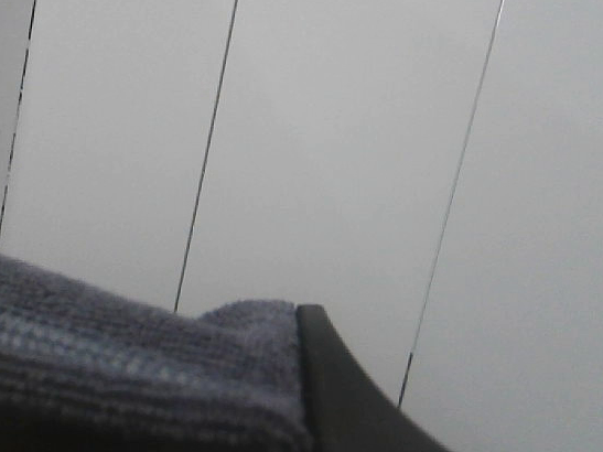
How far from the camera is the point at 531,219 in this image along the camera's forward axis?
788 mm

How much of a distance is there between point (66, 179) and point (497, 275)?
679 millimetres

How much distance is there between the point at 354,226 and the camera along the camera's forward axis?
2.690 ft

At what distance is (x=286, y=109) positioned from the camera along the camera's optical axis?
2.646 feet

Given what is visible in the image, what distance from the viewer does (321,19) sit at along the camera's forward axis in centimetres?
77.8

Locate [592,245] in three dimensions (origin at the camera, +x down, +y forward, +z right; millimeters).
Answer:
(26, 779, 401)

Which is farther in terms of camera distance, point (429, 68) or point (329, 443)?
point (429, 68)

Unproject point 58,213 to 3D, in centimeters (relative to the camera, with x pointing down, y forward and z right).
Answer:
(-2.1, 89.3, -39.4)

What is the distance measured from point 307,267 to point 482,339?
0.276 metres

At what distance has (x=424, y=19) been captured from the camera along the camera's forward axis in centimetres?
76.0

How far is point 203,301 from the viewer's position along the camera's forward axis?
0.877m

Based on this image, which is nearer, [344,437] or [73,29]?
[344,437]

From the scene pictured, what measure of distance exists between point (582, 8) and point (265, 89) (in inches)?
17.24

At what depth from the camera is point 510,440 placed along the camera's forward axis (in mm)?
843

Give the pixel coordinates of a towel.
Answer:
(92, 355)

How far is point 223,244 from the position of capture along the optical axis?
0.855m

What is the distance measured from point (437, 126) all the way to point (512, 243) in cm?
19.8
